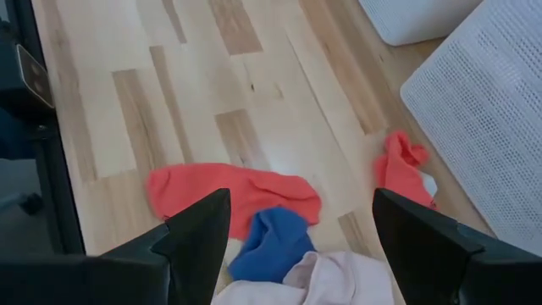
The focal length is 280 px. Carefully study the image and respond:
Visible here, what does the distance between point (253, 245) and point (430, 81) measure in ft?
0.939

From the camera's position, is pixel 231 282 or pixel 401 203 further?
pixel 231 282

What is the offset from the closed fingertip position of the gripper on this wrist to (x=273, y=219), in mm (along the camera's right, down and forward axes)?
(-12, 44, 148)

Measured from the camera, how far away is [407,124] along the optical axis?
379 millimetres

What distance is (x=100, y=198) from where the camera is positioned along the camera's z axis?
9.50 inches

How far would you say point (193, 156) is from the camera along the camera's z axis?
0.279 metres

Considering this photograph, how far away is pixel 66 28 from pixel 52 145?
13.3cm

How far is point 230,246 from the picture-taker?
25.8 centimetres

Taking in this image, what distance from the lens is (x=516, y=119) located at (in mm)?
272

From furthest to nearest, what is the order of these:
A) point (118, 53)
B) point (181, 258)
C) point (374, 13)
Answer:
point (374, 13) > point (118, 53) > point (181, 258)

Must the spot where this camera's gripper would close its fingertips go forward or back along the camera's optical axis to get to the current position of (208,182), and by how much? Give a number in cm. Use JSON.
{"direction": "forward", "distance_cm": 15.2}

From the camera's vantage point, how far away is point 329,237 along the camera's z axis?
290 millimetres

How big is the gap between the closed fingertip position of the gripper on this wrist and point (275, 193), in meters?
0.172

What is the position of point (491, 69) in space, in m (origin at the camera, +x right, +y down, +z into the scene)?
(0.216, -0.084, 0.271)

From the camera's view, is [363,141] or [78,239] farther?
[363,141]

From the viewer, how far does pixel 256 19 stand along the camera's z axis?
1.202 ft

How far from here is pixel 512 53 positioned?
0.252 metres

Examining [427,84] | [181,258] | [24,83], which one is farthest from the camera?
[427,84]

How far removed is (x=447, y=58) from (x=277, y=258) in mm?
285

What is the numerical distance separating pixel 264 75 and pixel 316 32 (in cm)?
11.7

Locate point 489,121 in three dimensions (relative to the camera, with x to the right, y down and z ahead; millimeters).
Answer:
(233, -35, 294)

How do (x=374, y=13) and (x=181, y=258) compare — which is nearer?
(x=181, y=258)

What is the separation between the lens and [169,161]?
0.886 ft

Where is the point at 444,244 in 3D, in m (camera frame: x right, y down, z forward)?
(0.041, 0.022, 0.066)

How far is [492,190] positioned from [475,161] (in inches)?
1.55

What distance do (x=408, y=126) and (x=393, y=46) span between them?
0.460 feet

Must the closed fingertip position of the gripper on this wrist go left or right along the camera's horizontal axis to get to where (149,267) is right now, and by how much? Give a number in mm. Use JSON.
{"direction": "left", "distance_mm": 35}
